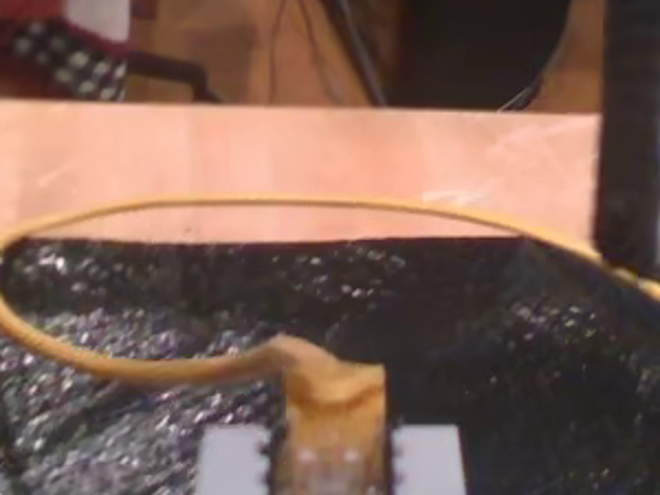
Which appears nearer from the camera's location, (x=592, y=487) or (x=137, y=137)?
(x=592, y=487)

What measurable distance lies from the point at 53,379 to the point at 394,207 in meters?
0.247

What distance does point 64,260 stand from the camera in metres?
0.558

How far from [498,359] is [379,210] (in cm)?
17.1

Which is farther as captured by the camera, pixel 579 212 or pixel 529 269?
pixel 579 212

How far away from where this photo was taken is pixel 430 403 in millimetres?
531

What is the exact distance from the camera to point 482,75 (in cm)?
184.1

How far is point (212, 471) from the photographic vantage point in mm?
126

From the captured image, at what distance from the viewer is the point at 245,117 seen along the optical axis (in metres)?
0.764

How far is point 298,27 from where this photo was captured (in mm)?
2030

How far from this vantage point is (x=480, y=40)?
1793 mm

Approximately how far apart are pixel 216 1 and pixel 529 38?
50.9 centimetres

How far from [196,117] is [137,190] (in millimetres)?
73

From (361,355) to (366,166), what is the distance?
0.712 ft

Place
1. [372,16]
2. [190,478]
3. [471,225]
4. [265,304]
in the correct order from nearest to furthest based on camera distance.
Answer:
[190,478] < [265,304] < [471,225] < [372,16]

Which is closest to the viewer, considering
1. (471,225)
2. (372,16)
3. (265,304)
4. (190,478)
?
(190,478)

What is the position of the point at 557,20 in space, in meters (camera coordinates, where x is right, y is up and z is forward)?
(0.311, 0.309, 1.812)

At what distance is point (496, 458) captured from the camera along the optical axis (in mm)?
516

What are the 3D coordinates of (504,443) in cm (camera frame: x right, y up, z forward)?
(6.7, -7.5, 52.2)

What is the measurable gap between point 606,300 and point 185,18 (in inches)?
59.04

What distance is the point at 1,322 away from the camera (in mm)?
528

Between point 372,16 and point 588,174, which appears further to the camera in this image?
point 372,16

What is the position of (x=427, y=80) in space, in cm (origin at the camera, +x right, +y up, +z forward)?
(13.3, 22.7, 181.2)
